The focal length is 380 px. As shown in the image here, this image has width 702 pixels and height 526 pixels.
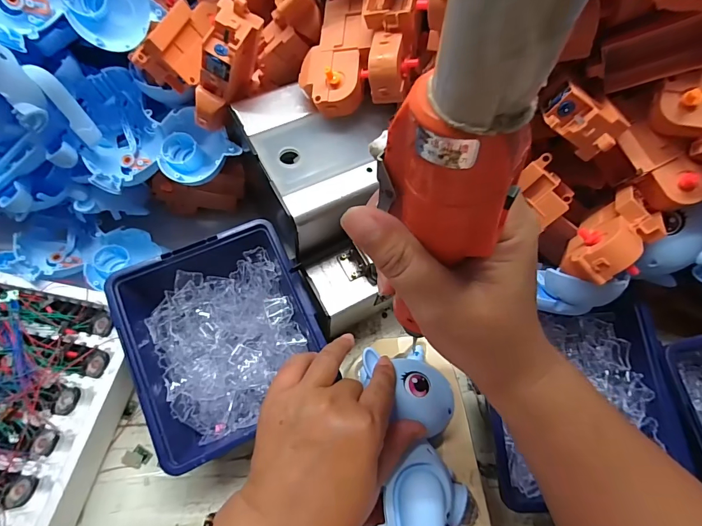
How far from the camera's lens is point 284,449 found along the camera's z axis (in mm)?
212

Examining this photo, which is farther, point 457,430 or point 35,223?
point 35,223

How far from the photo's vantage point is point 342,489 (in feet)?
0.657

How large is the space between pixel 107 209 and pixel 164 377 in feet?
0.581

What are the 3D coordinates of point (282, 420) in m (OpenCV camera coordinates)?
(-0.040, 0.092, 0.220)

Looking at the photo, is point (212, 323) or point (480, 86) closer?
point (480, 86)

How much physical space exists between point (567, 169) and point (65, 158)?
0.416 metres

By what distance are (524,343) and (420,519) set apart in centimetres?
14.2

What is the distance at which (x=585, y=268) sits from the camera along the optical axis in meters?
0.249

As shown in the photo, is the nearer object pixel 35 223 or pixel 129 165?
pixel 129 165

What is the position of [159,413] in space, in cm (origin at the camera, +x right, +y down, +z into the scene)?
(-14.5, 11.5, 28.9)

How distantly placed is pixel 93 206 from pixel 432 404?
0.349 m

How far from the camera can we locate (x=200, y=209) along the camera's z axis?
0.415m

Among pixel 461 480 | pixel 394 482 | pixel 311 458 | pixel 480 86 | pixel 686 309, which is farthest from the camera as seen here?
pixel 686 309

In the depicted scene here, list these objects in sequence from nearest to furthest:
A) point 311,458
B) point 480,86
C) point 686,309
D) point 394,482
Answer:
point 480,86
point 311,458
point 394,482
point 686,309

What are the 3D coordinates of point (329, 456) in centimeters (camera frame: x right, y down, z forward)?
(-1.2, 10.5, 20.5)

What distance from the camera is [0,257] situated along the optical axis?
359mm

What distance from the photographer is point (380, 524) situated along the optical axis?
0.789 ft

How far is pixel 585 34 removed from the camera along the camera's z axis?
0.244 meters

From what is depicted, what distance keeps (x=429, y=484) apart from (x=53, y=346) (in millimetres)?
321

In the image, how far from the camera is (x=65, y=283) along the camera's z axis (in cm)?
34.6

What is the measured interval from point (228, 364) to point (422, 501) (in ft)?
0.619

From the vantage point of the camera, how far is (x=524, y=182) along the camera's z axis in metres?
0.276
